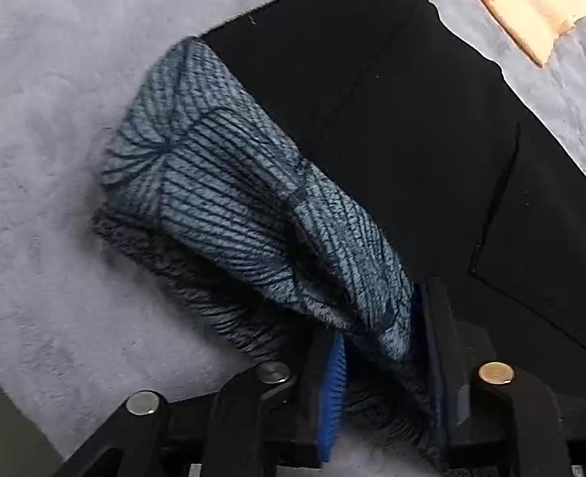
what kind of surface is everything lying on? a mottled grey surface
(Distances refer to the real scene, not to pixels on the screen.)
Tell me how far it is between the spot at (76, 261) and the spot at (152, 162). 4.4 cm
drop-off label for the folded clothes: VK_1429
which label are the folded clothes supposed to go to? the folded clothes should go to VK_1429.
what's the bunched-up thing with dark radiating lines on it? a patterned piece of fabric or clothing
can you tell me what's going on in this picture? a black gripper is reaching in at a bunched-up blue-grey patterned cloth next to a flat black garment, on a grey surface.
